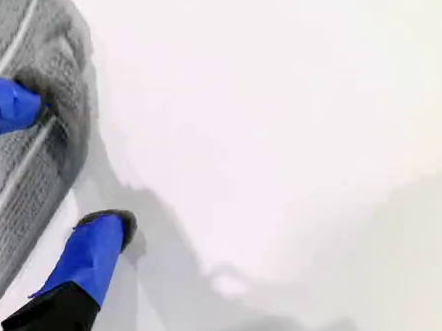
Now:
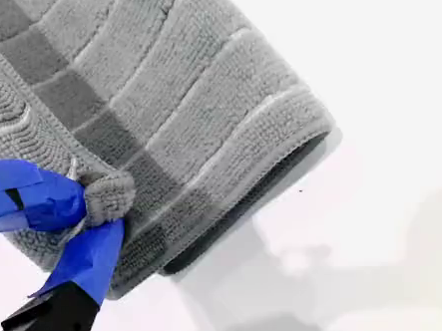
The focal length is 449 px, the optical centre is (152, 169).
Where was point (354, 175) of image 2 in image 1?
out of view
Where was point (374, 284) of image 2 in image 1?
out of view
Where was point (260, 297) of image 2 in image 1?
out of view
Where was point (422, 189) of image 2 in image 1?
out of view
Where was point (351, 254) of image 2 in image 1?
out of view
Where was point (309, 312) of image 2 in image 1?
out of view
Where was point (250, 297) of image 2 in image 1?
out of view
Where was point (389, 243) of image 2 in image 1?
out of view
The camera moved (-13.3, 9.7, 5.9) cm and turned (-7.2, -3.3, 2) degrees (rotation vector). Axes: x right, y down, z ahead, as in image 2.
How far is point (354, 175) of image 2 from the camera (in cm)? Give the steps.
In image 1: out of view, so can't triangulate
Estimated depth ~ 15.9 cm
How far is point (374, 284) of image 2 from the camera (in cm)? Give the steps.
In image 1: out of view, so can't triangulate
Estimated depth ~ 16.3 cm
